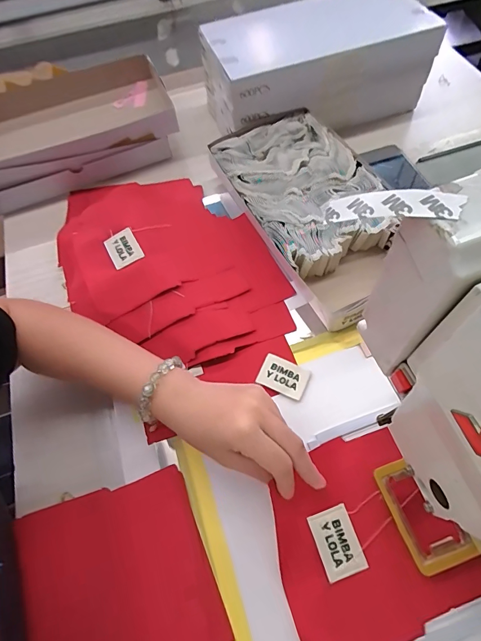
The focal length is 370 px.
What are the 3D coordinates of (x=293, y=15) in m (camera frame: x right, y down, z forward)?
(0.078, -0.449, 0.550)

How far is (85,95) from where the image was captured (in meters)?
0.60

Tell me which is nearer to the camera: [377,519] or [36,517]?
[377,519]

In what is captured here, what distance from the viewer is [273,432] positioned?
278 millimetres

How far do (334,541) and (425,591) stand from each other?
77 millimetres

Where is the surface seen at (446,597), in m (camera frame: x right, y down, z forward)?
(0.161, 0.217, 0.292)

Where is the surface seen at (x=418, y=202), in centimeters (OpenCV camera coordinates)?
(7.8, -5.2, 16.3)

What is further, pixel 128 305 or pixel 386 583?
pixel 128 305

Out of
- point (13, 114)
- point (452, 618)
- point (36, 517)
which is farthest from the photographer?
point (13, 114)

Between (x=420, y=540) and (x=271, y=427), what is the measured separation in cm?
15.7

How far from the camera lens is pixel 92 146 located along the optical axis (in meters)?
0.51

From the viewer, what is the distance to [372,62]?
0.53 metres

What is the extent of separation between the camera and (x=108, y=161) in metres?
0.55

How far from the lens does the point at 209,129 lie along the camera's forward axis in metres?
0.60

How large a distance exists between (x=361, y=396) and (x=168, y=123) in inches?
17.86

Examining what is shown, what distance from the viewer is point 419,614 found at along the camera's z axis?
0.29m

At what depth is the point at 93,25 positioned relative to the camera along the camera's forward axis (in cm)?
88.1

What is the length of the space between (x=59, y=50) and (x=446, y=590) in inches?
45.94

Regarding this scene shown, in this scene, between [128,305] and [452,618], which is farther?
[128,305]

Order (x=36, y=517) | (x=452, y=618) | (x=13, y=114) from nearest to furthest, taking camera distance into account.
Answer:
1. (x=452, y=618)
2. (x=36, y=517)
3. (x=13, y=114)

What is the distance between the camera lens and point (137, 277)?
410mm

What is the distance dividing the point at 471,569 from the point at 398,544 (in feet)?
0.19

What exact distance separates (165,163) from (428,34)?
40.9 cm
